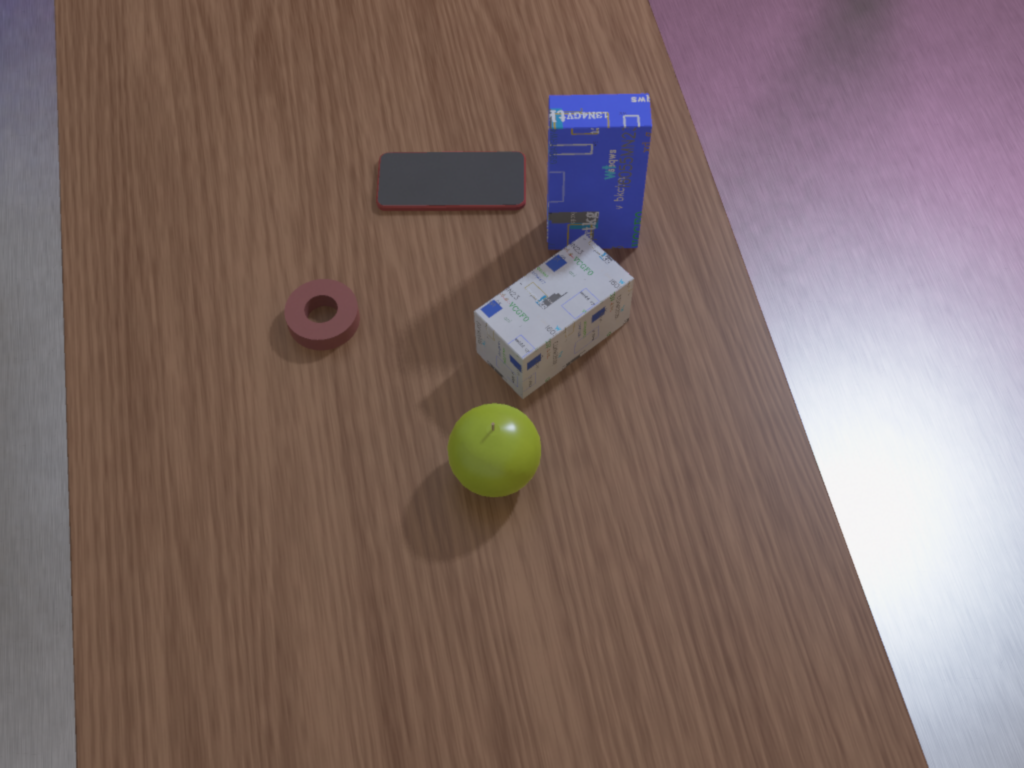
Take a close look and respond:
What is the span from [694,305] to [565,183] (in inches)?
6.89

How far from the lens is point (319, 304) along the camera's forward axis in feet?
4.042

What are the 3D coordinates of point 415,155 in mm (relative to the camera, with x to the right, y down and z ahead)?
(-100, -236, 1320)

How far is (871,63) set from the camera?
240.1 centimetres

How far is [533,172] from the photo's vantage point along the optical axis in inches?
51.85

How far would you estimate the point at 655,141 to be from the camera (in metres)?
1.336

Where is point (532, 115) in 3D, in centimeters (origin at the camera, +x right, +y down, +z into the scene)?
(2.2, -28.5, 135.7)

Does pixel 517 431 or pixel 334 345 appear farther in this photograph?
pixel 334 345

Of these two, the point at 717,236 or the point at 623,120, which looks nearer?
the point at 623,120

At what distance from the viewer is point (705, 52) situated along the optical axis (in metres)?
2.421

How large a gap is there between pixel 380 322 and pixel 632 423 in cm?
26.2

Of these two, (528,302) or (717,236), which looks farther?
(717,236)

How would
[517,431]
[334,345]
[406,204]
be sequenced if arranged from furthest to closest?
1. [406,204]
2. [334,345]
3. [517,431]

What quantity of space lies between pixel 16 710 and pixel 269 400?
892 mm

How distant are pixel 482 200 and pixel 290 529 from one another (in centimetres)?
39.3

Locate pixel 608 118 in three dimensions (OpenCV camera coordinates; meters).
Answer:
(0.085, -0.233, 1.119)

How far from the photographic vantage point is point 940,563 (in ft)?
6.197

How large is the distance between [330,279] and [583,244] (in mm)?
247

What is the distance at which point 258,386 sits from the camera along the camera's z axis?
1.191m

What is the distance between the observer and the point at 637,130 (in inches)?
44.00

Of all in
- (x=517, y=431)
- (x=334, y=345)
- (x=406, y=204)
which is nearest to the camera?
(x=517, y=431)

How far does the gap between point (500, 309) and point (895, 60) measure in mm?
1553

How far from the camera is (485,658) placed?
1.055 meters
